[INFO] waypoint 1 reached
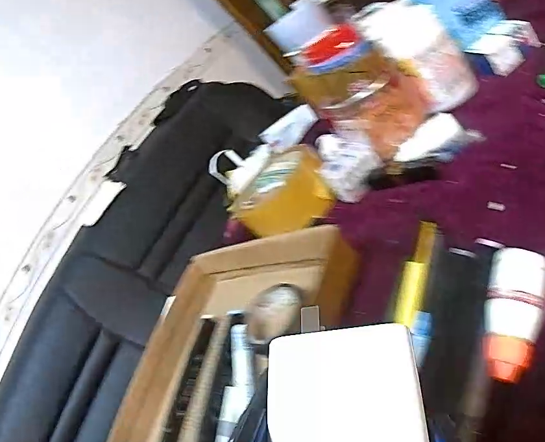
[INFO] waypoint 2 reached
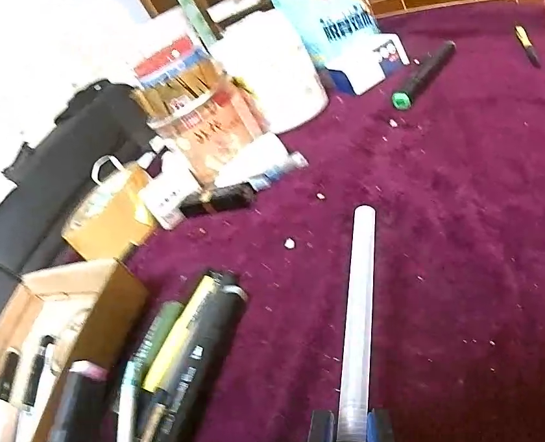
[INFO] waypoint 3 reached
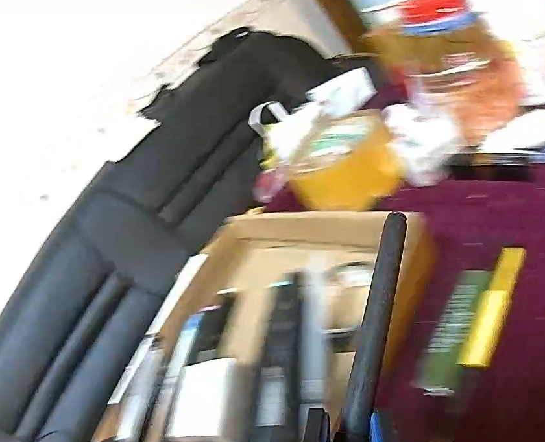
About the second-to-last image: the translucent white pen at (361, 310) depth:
13 cm
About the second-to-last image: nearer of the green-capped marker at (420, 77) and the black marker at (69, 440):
The black marker
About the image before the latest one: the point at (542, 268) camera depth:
15 cm
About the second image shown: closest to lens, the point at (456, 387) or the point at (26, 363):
The point at (456, 387)
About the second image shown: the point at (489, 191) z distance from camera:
20 cm
